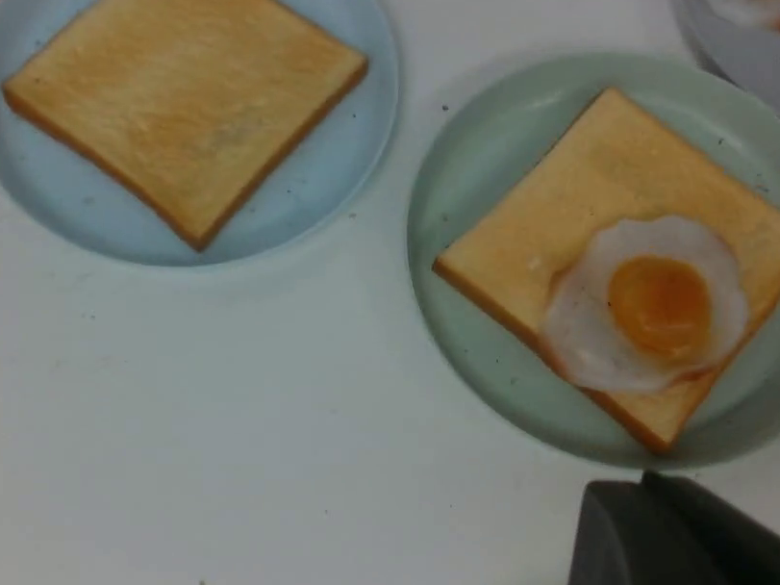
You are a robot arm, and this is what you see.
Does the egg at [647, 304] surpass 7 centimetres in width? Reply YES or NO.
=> YES
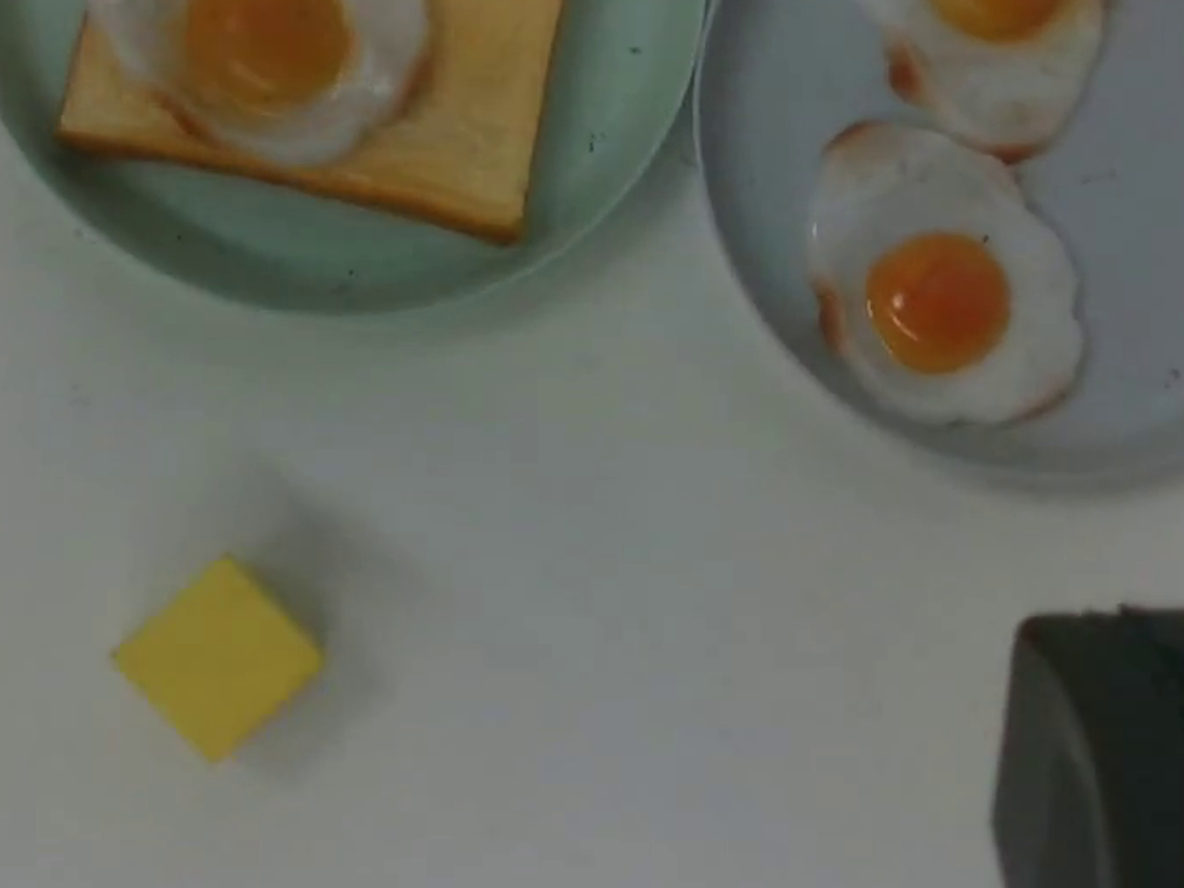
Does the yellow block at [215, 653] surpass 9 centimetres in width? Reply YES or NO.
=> NO
